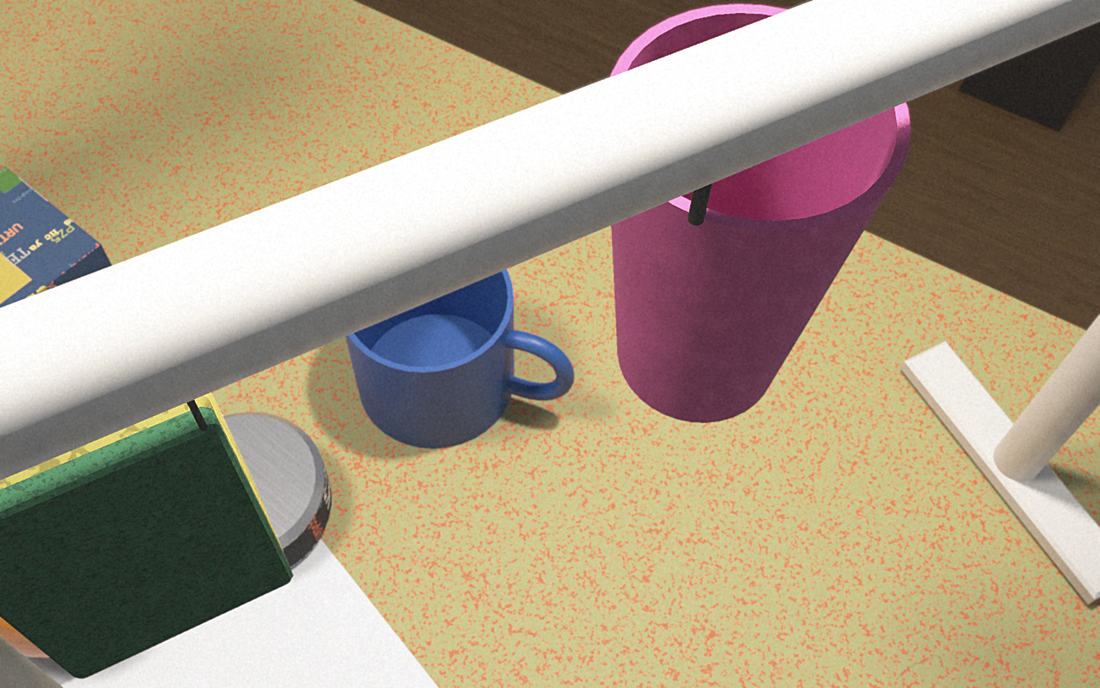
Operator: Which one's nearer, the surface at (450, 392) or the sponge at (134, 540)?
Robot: the sponge at (134, 540)
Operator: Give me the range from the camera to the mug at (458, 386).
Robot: 23.1in
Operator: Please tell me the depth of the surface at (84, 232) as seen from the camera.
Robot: 22.0in
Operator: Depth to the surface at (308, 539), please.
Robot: 23.2in
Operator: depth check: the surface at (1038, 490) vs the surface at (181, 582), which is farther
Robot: the surface at (1038, 490)
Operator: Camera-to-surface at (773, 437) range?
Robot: 25.5in
